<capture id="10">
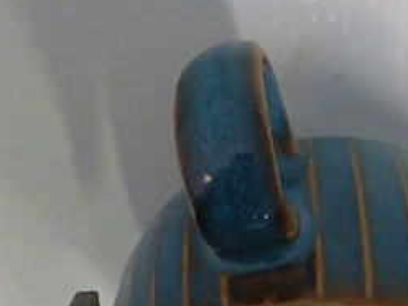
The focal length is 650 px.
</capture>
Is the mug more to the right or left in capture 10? right
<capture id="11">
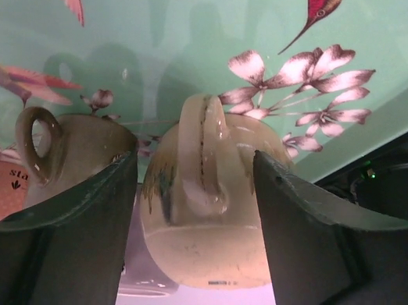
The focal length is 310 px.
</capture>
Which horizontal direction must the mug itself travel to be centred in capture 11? right
